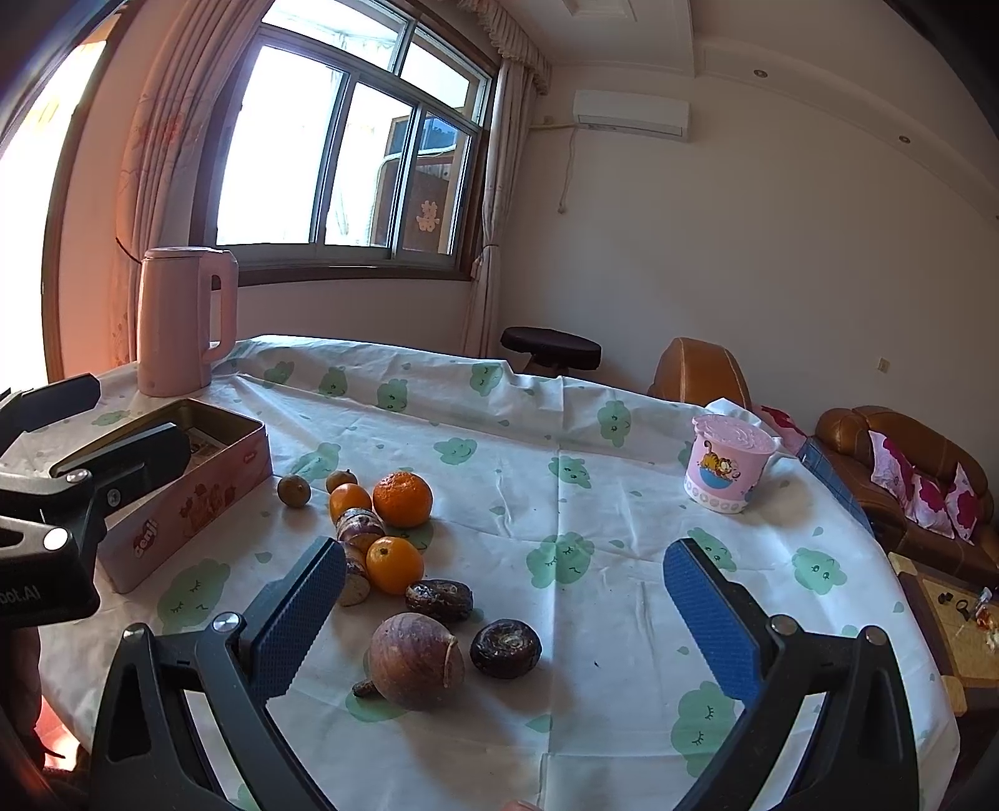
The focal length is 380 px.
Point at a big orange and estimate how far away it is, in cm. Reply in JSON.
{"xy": [404, 500], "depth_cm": 26.8}
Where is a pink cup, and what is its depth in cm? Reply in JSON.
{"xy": [730, 451], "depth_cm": 33.9}
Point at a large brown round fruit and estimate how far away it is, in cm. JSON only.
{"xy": [414, 657], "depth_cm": 13.8}
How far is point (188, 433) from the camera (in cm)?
31.6
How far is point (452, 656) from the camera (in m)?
0.147
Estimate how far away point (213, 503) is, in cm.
23.1
